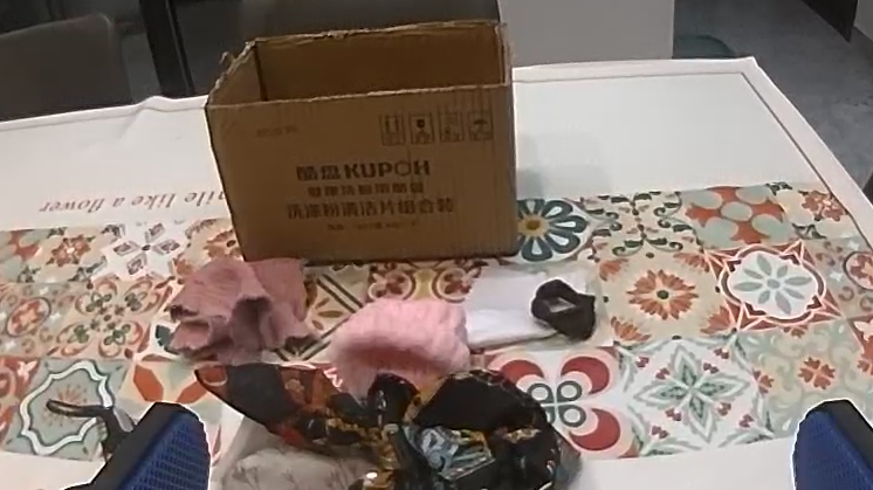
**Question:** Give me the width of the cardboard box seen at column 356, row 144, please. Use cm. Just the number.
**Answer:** 22.6

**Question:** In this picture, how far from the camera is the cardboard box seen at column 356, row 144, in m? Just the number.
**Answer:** 0.515

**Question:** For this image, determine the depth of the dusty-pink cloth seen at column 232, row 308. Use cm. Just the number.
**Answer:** 48.5

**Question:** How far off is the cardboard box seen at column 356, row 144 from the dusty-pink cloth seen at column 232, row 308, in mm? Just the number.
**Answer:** 149

